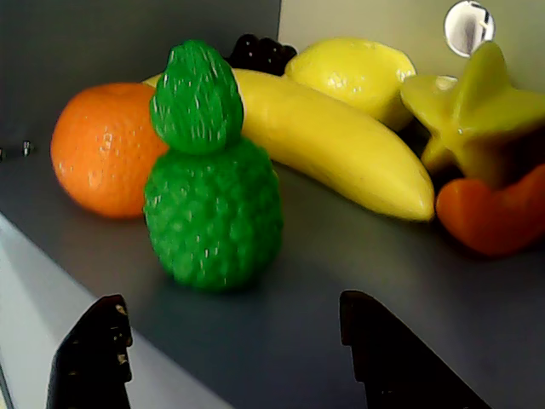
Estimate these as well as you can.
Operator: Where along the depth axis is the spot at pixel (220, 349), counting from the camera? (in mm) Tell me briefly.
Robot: 151 millimeters or so.
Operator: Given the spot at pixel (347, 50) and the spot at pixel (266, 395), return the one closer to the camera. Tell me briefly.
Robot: The nearer one is the spot at pixel (266, 395).
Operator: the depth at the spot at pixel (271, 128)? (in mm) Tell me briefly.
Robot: Roughly 244 millimeters.
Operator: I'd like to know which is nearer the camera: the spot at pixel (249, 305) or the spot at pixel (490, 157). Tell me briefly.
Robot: Closer: the spot at pixel (249, 305)
